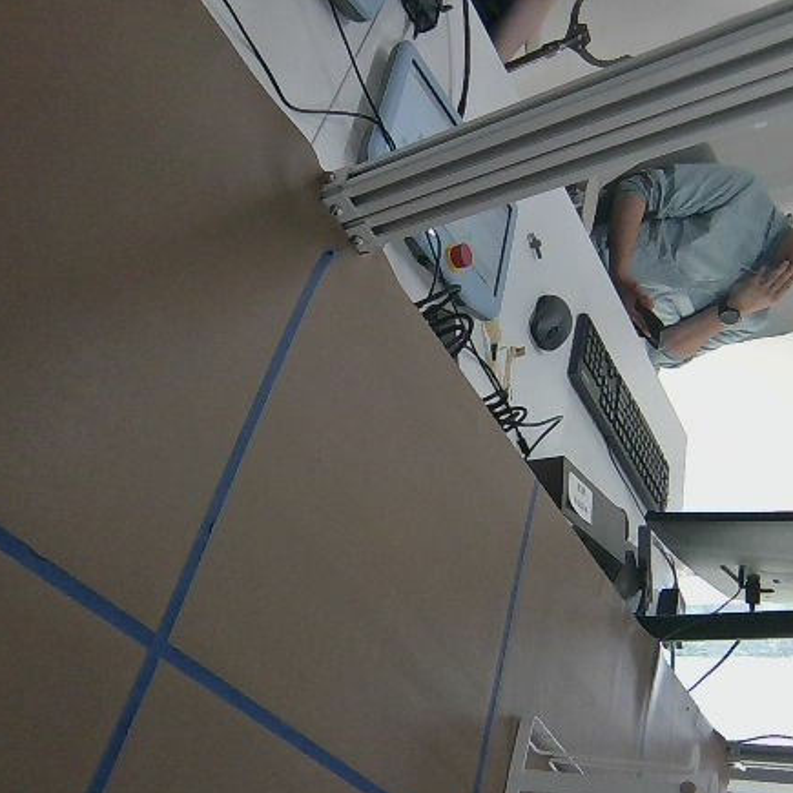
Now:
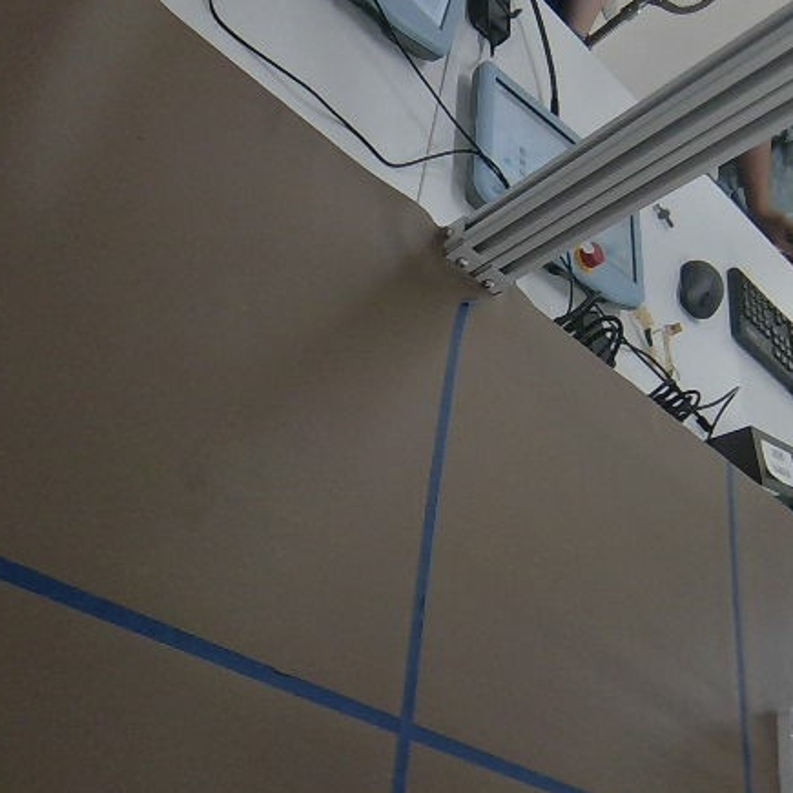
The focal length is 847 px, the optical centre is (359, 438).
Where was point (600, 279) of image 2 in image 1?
[463, 282]
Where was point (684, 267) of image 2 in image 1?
[541, 298]
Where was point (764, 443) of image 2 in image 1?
[572, 476]
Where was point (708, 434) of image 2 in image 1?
[524, 456]
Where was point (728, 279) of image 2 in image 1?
[577, 322]
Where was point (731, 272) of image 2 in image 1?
[581, 317]
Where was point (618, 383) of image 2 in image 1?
[456, 377]
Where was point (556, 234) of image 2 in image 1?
[426, 208]
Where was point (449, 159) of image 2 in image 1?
[349, 120]
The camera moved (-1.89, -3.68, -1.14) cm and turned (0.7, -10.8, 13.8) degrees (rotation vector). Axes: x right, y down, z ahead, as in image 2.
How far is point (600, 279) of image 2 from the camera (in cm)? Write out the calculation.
Same point in image 1: (463, 282)
Lens distortion: small
Corrected for the turn = (463, 282) rotated by (-0.7, 10.8, -13.8) degrees = (588, 246)
Parallax in y = 246 − 279 = -33 px
Pixels from centre = 246 − 438 = -192 px
Depth = (focal length × move down − pixels from centre × move ahead) ÷ parallax = (847 × (-3.68) − (-192) × (-1.14)) ÷ (-33) = (-3116.96 − 218.88) ÷ (-33) = -3335.84 ÷ (-33) = 101.1 cm
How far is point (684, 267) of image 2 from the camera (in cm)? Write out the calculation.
Same point in image 1: (541, 298)
Lens distortion: small
Corrected for the turn = (541, 298) rotated by (-0.7, 10.8, -13.8) degrees = (674, 240)
Parallax in y = 240 − 267 = -27 px
Pixels from centre = 240 − 438 = -198 px
Depth = (focal length × move down − pixels from centre × move ahead) ÷ parallax = (847 × (-3.68) − (-198) × (-1.14)) ÷ (-27) = (-3116.96 − 225.72) ÷ (-27) = -3342.68 ÷ (-27) = 123.8 cm
